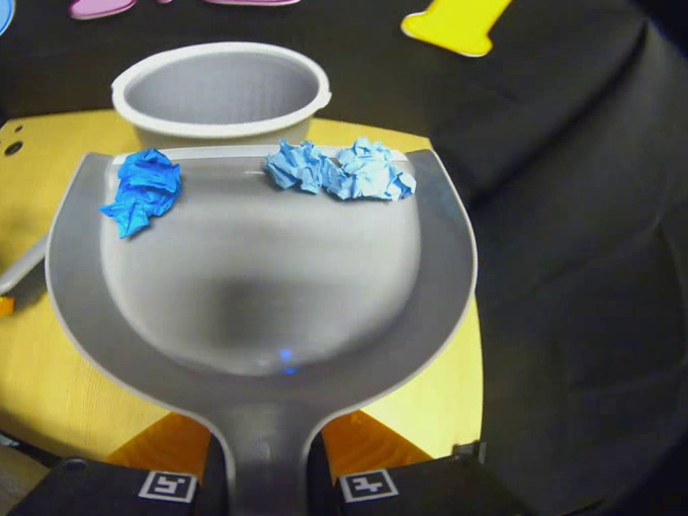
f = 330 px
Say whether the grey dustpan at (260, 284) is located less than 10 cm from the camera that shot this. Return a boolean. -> false
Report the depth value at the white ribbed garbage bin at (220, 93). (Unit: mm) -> around 393 mm
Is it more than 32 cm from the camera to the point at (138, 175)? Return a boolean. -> false
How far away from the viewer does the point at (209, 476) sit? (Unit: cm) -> around 7.0 cm
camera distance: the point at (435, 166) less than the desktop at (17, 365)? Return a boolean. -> true
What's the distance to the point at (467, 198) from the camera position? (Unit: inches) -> around 29.8 in
